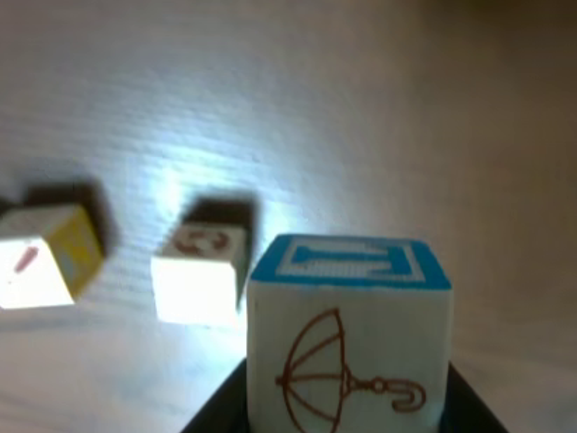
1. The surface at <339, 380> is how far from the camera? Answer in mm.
68
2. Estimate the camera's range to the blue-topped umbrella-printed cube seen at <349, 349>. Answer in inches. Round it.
3
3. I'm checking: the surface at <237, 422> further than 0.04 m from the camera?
Yep
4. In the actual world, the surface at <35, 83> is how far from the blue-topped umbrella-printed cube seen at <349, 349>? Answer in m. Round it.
0.17
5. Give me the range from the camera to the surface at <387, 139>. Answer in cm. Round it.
17
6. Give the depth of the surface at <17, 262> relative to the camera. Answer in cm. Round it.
18
